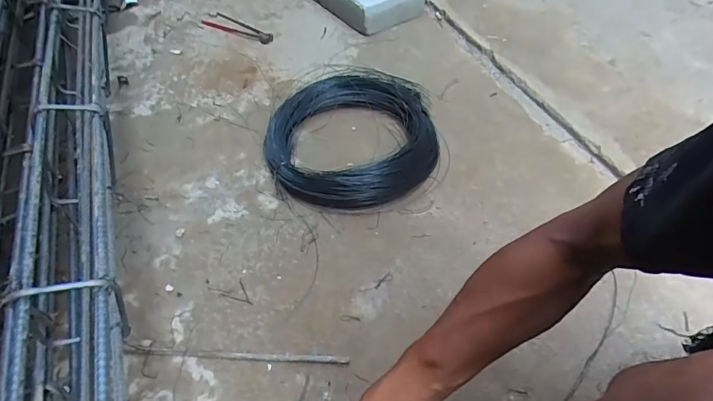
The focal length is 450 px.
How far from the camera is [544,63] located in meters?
0.99

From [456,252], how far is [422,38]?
1.995 ft

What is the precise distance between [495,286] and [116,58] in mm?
988

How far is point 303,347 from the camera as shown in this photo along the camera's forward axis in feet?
1.92

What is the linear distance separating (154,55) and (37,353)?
781 millimetres

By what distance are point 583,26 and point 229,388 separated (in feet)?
3.45

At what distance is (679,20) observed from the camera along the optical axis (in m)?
1.02

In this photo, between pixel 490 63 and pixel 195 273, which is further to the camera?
pixel 490 63

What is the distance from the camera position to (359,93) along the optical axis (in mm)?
865

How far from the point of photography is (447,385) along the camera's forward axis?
0.41 metres

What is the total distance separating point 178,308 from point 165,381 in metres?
0.10

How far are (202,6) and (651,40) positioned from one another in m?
1.09

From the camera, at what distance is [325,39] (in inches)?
41.21

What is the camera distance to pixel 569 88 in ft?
3.00

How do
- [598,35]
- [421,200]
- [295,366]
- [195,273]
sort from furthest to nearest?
[598,35] > [421,200] > [195,273] > [295,366]

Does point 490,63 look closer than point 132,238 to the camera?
No

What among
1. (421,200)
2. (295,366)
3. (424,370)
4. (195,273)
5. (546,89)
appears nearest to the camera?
(424,370)

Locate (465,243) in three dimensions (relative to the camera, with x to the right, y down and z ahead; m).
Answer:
(0.167, 0.065, 0.685)

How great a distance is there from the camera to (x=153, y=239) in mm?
706

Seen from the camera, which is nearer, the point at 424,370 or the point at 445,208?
the point at 424,370

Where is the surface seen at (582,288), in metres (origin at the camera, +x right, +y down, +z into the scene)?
(0.197, 0.077, 0.391)

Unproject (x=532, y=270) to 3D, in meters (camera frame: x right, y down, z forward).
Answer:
(0.150, 0.060, 0.383)

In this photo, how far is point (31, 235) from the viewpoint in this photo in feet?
1.24
